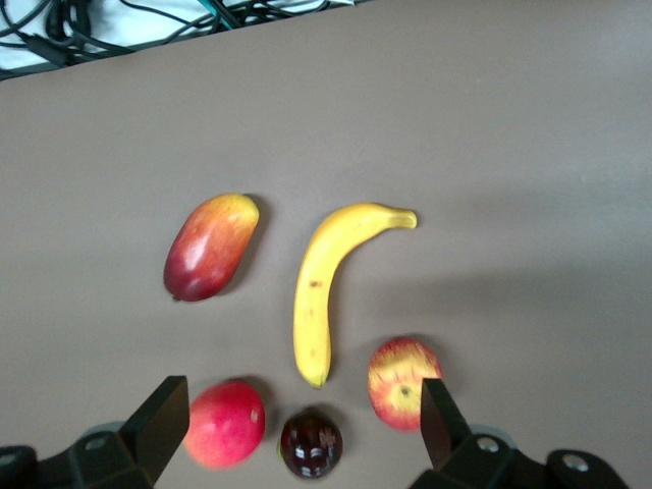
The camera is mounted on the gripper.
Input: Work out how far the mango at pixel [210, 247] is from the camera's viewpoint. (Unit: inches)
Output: Approx. 14.1 inches.
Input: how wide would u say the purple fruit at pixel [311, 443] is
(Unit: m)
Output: Approx. 0.059 metres.
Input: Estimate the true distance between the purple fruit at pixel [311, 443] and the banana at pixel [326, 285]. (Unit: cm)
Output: Approx. 14.5 centimetres.
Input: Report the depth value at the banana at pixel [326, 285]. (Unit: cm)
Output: Approx. 35.9 centimetres.
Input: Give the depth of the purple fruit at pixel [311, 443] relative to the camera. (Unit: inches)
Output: Approx. 14.1 inches.
